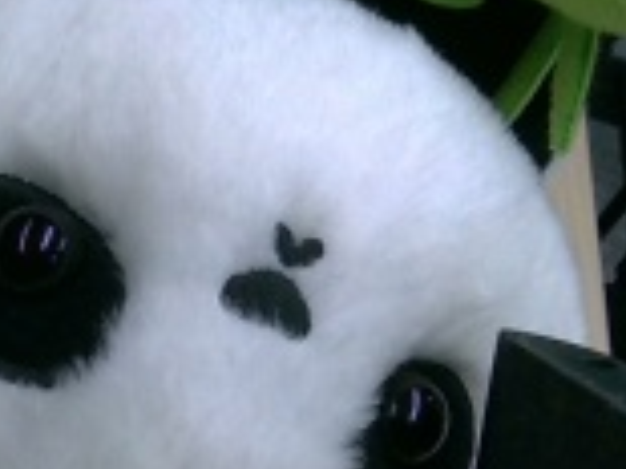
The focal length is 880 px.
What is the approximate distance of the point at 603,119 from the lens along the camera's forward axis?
1564 mm

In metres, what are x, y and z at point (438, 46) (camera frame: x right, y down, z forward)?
(0.016, -0.025, 0.128)

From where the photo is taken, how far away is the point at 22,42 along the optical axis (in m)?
0.10

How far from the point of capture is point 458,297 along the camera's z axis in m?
0.10

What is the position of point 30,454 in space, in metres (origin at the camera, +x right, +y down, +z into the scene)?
(-0.032, 0.025, 0.094)

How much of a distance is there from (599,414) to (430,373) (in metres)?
0.02

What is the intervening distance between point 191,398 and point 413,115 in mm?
42

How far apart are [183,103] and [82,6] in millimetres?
18

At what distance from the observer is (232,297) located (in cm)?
10.1

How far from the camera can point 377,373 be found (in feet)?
0.30

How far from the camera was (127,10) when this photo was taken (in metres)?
0.10

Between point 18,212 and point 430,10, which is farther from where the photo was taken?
point 430,10

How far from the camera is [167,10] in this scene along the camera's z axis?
0.10 m

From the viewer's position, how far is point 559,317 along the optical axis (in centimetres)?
10.6

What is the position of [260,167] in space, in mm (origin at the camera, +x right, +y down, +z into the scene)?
(-6, -7, 102)

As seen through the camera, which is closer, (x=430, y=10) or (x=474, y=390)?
(x=474, y=390)

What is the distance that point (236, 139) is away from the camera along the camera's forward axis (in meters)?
0.10

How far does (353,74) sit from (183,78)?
0.02m

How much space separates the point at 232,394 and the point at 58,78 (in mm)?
42
